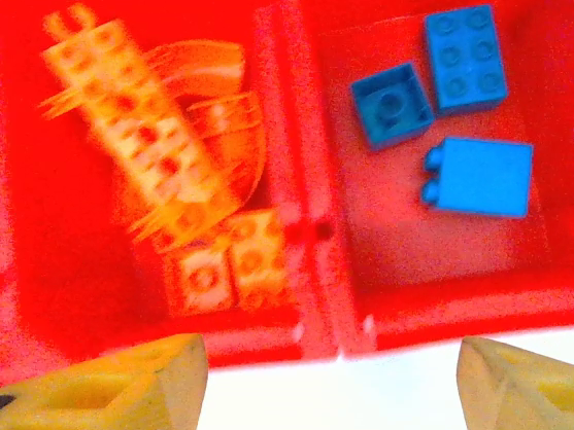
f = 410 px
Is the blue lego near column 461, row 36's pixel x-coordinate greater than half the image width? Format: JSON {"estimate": "yes"}
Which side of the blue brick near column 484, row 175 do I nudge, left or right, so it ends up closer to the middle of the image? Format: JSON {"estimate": "right"}
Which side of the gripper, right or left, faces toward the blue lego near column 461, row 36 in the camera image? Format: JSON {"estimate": "right"}
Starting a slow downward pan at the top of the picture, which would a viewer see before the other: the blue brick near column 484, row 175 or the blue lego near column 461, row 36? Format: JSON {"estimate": "the blue lego"}
